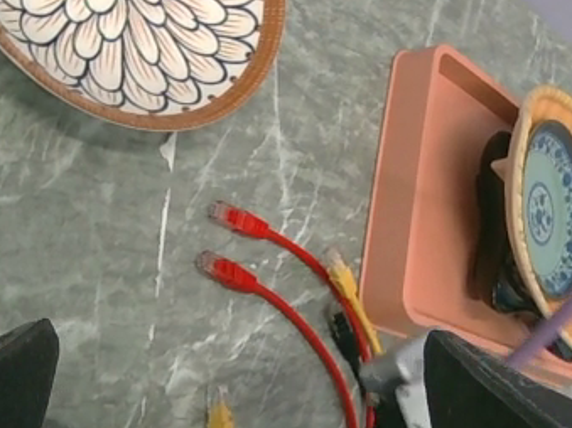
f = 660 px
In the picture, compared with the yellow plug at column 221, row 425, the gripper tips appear higher.
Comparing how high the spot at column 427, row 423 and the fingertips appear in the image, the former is lower.
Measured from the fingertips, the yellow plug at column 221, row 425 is 10.1 inches away.
